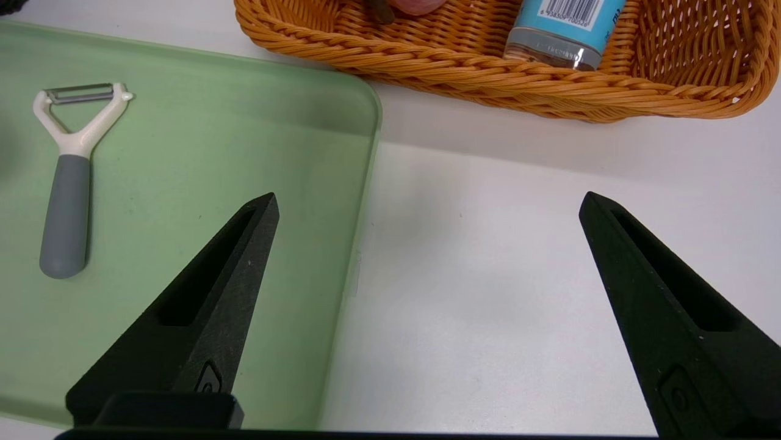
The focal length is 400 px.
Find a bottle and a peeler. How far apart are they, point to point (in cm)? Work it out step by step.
Bottle: at (562, 29), depth ≈ 22.7 cm
Peeler: at (63, 246), depth ≈ 26.0 cm
Difference across the image ≈ 34.1 cm
Depth difference = 26.0 − 22.7 = 3.3 cm
Total distance = √(difference across the image² + depth difference²) = √(34.1² + 3.3²) = 34.3 cm
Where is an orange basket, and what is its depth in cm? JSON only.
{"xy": [690, 60], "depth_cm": 24.5}
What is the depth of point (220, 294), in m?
0.079
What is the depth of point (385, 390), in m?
0.258
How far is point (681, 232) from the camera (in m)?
0.276
